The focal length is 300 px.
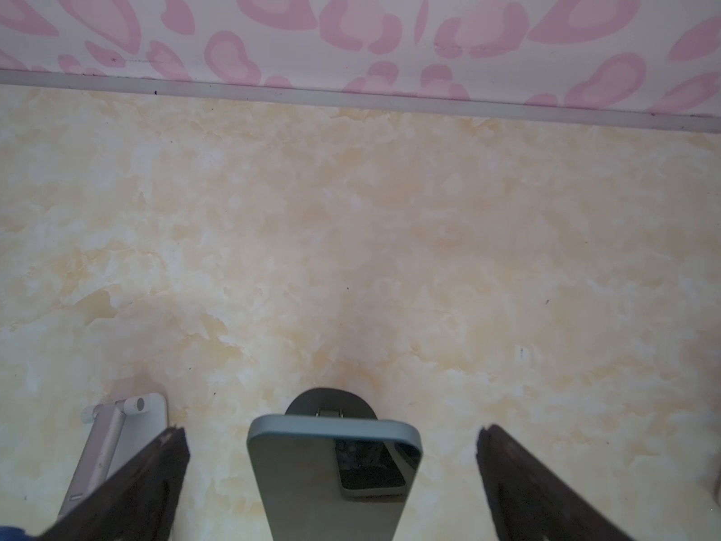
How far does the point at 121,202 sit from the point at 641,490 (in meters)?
0.497

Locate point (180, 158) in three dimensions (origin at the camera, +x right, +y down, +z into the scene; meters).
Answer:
(-0.186, -0.108, 0.295)

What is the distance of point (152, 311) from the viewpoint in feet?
0.844

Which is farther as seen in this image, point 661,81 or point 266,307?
point 661,81

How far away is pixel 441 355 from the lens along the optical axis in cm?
26.2

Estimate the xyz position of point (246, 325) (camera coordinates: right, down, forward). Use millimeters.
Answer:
(-102, 46, 259)

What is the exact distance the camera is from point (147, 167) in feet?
0.956

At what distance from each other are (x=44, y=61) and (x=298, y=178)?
345 mm

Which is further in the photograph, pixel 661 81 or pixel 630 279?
pixel 661 81

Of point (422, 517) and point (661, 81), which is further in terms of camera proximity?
point (661, 81)

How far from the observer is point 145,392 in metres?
0.241

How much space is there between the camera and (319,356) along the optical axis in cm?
25.6

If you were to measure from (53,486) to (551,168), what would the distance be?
50.7 cm

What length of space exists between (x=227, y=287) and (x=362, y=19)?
0.839 ft

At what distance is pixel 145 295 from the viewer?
260mm

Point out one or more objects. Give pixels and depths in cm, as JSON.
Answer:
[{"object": "phone", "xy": [311, 481], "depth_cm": 13.3}]

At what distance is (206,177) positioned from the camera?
0.291 m

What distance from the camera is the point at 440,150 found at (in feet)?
1.016
